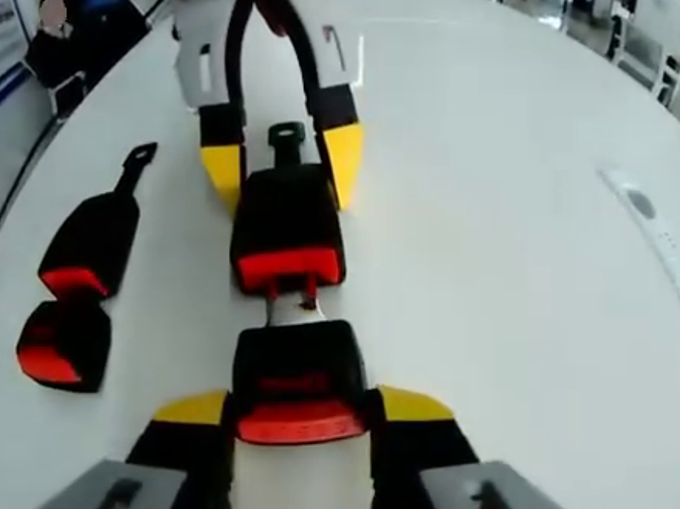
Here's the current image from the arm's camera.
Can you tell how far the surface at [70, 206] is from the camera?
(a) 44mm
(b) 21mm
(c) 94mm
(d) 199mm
d
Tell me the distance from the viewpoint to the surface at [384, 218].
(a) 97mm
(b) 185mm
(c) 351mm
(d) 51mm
b
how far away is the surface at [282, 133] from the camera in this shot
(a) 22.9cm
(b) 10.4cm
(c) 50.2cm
a
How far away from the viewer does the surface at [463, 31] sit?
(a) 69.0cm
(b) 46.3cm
b
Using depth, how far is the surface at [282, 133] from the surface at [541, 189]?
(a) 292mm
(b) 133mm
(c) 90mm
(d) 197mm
d
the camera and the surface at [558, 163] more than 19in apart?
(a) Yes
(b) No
b
